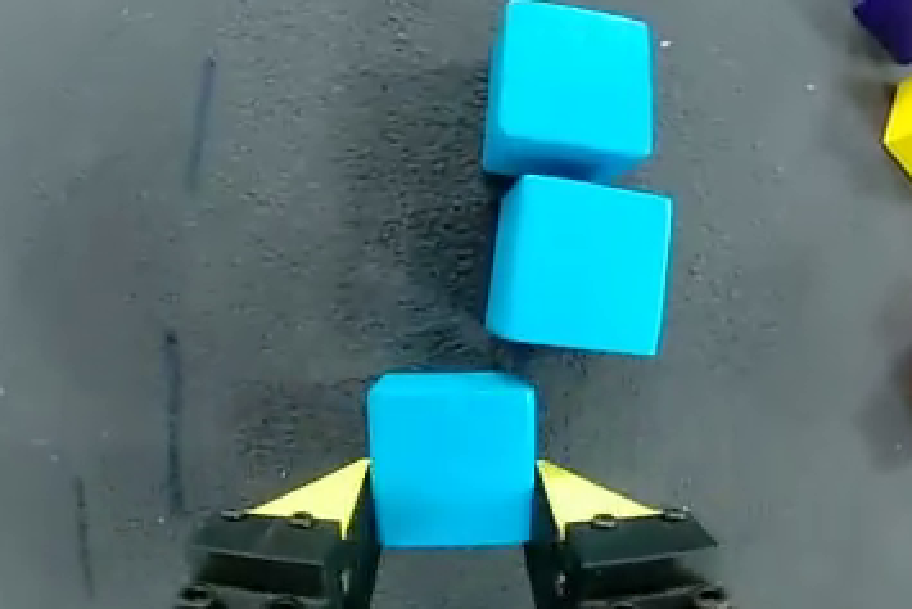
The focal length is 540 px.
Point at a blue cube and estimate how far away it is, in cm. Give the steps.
Pixel: (584, 250)
Edges: (570, 346), (591, 185)
Size in pixels = √((591 - 570)² + (346 - 185)²) = 162 px
Real size ≈ 2.9 cm
Distance = focal length × real size / size in pixels = 540 × 2.9 / 162 = 9.7 cm
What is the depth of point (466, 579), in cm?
11.7
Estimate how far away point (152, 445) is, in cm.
11.4
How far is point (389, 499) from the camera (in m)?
0.09
